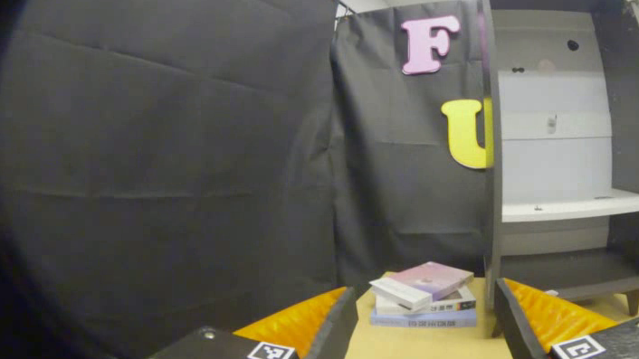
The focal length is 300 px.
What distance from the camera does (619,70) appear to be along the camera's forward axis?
1.210 ft

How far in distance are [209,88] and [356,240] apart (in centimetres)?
87.9

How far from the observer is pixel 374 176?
3.813 feet

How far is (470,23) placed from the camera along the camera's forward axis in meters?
1.004

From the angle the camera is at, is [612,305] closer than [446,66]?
Yes

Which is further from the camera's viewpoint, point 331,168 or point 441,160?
point 331,168

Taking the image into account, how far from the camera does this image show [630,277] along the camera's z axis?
0.311 metres

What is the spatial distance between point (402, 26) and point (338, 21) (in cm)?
35.6

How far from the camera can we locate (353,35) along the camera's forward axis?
1.292m

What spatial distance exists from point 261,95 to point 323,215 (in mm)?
591

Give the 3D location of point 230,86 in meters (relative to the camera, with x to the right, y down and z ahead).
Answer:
(-0.317, -0.327, 0.893)

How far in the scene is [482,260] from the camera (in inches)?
36.27

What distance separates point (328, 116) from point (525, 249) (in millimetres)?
970

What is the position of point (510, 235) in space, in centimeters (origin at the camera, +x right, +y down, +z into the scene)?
(48.9, 19.4, 63.7)

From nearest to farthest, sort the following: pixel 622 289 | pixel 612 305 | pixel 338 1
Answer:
pixel 622 289
pixel 612 305
pixel 338 1

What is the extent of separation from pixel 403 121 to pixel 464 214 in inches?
19.55

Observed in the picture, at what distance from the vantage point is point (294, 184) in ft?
3.662

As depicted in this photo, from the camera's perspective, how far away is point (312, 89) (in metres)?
1.209

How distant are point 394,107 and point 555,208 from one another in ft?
2.816

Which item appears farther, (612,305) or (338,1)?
(338,1)

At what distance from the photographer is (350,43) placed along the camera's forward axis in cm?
128.3

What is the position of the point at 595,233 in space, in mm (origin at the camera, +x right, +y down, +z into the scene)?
(720, 221, 515)

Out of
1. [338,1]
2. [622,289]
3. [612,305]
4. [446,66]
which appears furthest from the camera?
[338,1]
